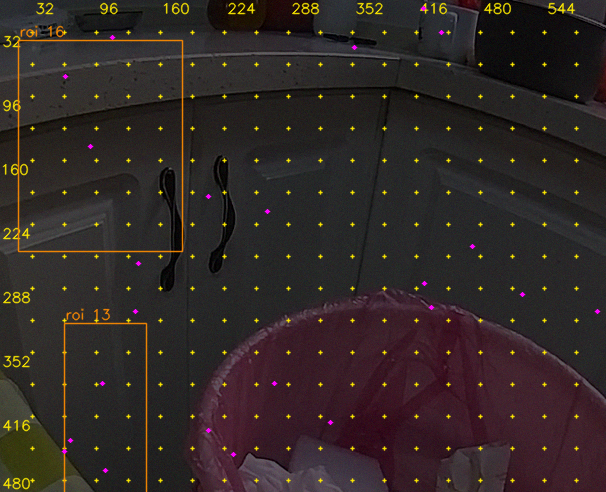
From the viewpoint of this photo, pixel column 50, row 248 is 17.4in away.
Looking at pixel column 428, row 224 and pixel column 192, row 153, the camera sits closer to pixel column 192, row 153.
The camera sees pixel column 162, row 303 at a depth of 22.3in.
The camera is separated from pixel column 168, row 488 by 26.7in.
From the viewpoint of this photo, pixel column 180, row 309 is 23.2in away.
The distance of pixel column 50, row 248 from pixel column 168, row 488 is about 15.9in.
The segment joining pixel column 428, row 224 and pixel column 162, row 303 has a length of 14.2in.
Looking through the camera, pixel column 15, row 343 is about 17.4in away.
